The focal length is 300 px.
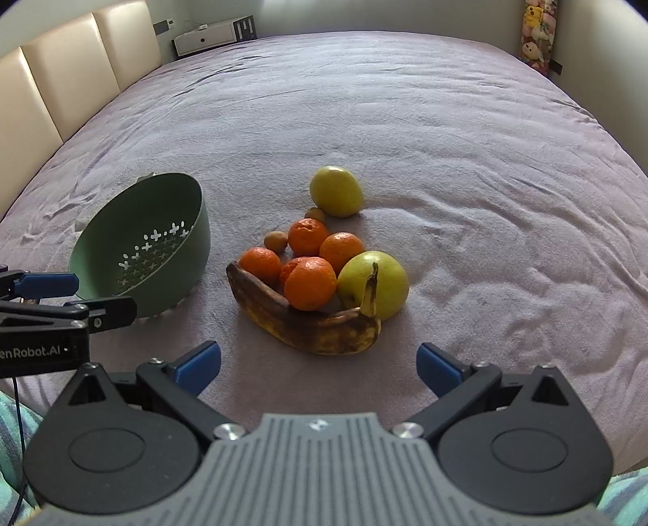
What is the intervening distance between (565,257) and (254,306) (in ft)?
1.221

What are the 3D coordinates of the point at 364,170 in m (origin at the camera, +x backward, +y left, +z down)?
(-0.413, -0.064, -0.145)

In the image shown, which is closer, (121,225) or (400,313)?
(400,313)

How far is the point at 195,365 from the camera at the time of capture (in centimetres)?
10.4

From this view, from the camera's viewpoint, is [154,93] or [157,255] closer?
[157,255]

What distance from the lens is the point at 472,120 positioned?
1.622 ft

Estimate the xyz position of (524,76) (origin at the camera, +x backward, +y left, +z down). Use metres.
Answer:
(-0.727, -0.730, -0.699)

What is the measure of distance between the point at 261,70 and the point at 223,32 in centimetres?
116.0

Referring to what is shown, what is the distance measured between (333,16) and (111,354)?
90.30 inches

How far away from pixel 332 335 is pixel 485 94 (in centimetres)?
73.2

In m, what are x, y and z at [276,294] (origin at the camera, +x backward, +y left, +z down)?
(-0.283, 0.041, 0.020)

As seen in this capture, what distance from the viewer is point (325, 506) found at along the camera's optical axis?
38 mm

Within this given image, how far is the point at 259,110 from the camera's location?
0.599 metres

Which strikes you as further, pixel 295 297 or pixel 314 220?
pixel 314 220

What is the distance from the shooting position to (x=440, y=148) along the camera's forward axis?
0.433 metres

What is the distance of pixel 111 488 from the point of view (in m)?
0.034

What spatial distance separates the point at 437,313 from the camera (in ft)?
0.914

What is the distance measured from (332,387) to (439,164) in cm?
34.7

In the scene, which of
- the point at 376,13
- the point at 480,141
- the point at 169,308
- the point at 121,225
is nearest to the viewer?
the point at 169,308

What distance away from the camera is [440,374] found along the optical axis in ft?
0.344

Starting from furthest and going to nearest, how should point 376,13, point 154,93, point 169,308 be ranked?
point 376,13, point 154,93, point 169,308

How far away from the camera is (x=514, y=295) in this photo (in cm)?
27.4

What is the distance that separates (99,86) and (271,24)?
1.348m
